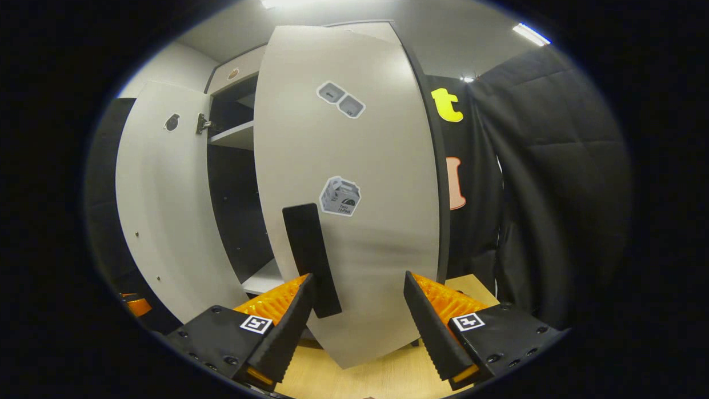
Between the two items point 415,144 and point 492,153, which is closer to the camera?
point 415,144

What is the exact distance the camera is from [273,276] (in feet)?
1.486

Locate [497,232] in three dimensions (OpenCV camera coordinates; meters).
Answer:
(0.827, 0.213, 0.802)

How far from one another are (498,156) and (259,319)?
1.175m

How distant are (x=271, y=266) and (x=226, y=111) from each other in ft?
1.908

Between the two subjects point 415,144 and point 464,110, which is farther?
point 464,110

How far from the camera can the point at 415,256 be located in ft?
0.888

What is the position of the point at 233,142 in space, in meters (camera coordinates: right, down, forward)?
(-0.337, -0.181, 0.403)

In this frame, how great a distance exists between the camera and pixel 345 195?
0.799ft

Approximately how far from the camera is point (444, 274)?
29.0cm

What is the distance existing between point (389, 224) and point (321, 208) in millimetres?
100

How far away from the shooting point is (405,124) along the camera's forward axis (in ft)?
0.815

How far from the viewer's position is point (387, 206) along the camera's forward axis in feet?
0.837

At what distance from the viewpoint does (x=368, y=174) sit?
24.6 cm

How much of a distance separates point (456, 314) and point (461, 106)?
126.8 cm

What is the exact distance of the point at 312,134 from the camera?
0.228 m

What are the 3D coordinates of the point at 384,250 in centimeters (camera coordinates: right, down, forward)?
(4.4, 8.5, 26.1)

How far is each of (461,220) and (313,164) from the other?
0.950m

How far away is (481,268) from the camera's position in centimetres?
82.8

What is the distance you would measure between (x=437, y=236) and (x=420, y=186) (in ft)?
0.328
